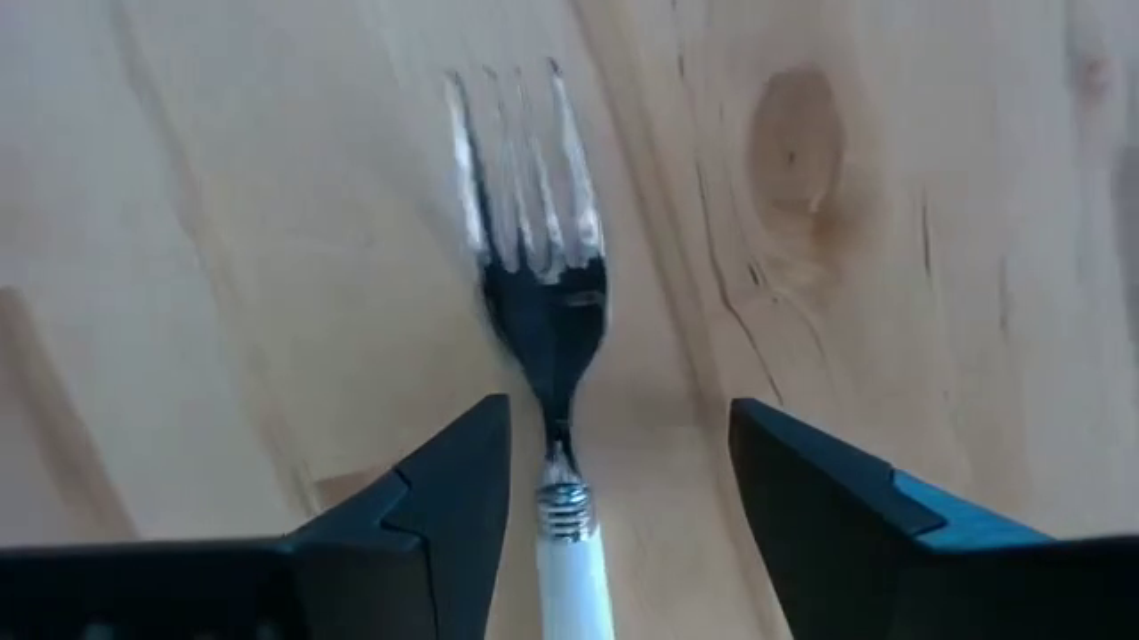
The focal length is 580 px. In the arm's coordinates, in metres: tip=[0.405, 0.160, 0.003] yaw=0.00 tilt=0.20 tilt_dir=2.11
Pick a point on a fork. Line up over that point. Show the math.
Fork: at (543, 278)
Where the gripper would land: (635, 409)
Offset right in the picture: about -0.017 m
Offset up in the picture: about 0.026 m
Picture right, in the arm's axes = (cos(yaw), sin(yaw)) = (cos(0.00), sin(0.00)) = (1.000, 0.000)
Picture up, in the arm's axes = (-sin(yaw), cos(yaw)) = (0.000, 1.000)
Move = offset right * picture right + offset up * picture up = -0.017 * (1.000, 0.000) + 0.026 * (0.000, 1.000) = (-0.017, 0.026) m
Target = tip + move = (0.405, 0.160) + (-0.017, 0.026) = (0.388, 0.186) m
Length of the move = sqrt((-0.017)^2 + 0.026^2) = 0.031 m
Lined up already (within 0.02 m)? 0.031 >= 0.02, so no
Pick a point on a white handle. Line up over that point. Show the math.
White handle: at (572, 560)
Where the gripper would land: (635, 409)
Offset right in the picture: about -0.011 m
Offset up in the picture: about -0.030 m
Picture right, in the arm's axes = (cos(yaw), sin(yaw)) = (cos(0.00), sin(0.00)) = (1.000, 0.000)
Picture up, in the arm's axes = (-sin(yaw), cos(yaw)) = (0.000, 1.000)
Move = offset right * picture right + offset up * picture up = -0.011 * (1.000, 0.000) + (-0.030) * (0.000, 1.000) = (-0.011, -0.030) m
Target = tip + move = (0.405, 0.160) + (-0.011, -0.030) = (0.394, 0.130) m
Length of the move = sqrt((-0.011)^2 + (-0.030)^2) = 0.032 m
Lined up already (within 0.02 m)? 0.032 >= 0.02, so no
